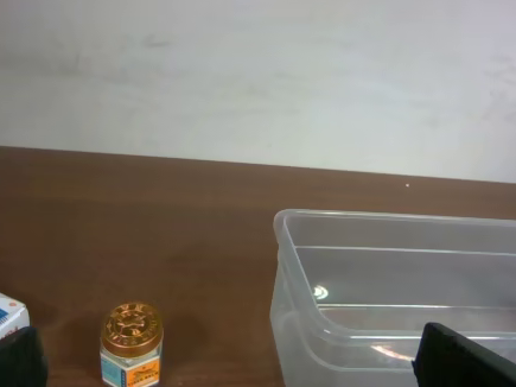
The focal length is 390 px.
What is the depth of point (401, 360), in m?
0.221
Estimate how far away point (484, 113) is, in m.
0.638
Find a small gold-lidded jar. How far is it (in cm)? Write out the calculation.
Pixel: (132, 325)
Endpoints: (101, 346), (161, 350)
Size in pixels = √((161 - 101)² + (350 - 346)²) = 60 px
Physical size ≈ 3.7 cm
Depth = focal length × physical size / size in pixels = 390 × 3.7 / 60 = 24.1 cm
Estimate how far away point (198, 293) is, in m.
0.359
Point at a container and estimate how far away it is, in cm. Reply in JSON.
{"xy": [382, 273], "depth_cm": 34.9}
